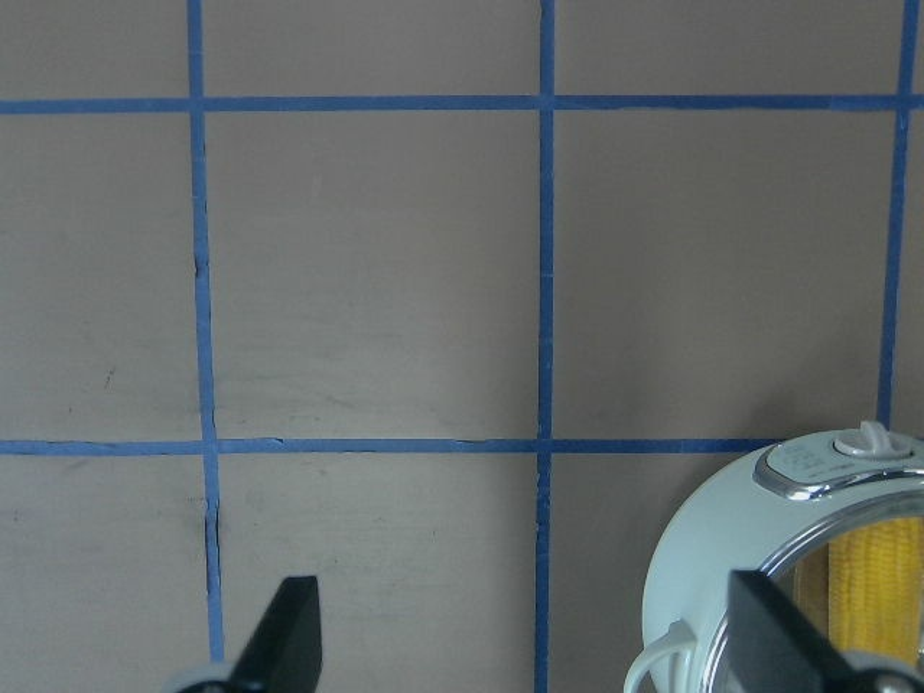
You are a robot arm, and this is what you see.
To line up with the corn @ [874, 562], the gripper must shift right.
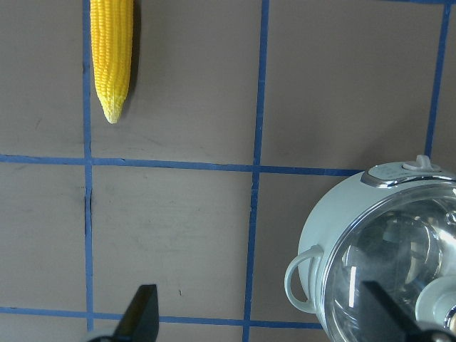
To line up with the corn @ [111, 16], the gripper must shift left.
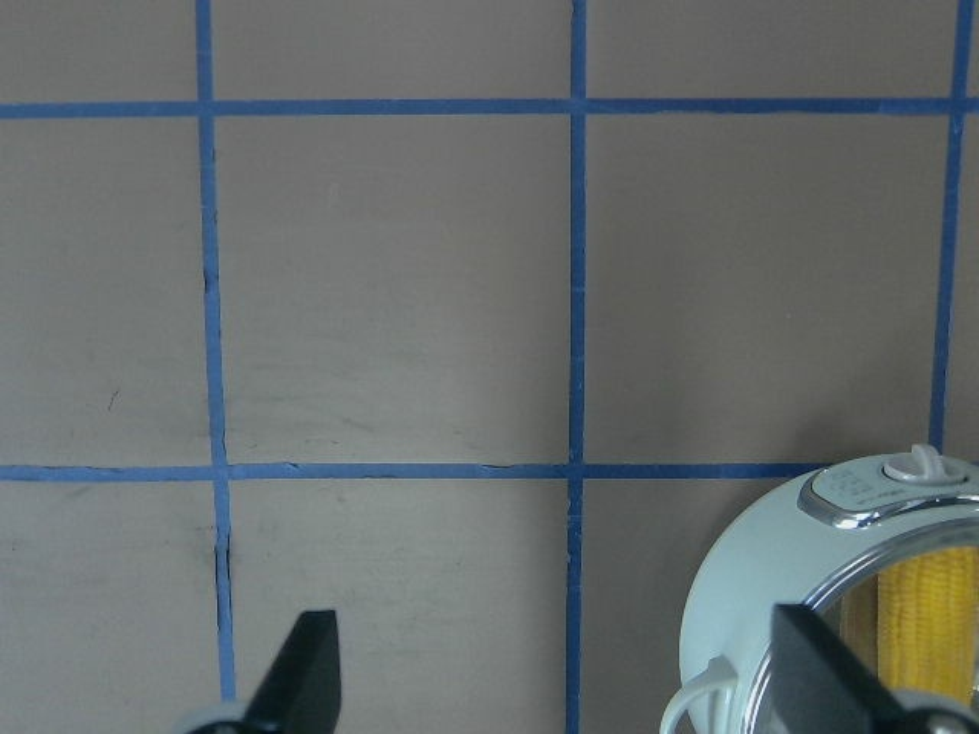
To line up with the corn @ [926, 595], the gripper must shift right.
